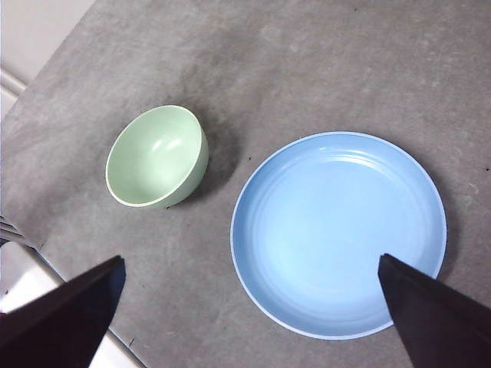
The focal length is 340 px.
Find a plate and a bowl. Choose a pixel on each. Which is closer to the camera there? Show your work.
Plate: pixel (337, 234), depth ≈ 34.0 cm
Bowl: pixel (157, 156), depth ≈ 46.8 cm
Compare the depths: 34.0 < 46.8
Closer: plate
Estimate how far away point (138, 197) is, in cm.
42.5
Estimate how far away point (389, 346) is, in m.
0.29
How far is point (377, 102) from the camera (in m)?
0.39
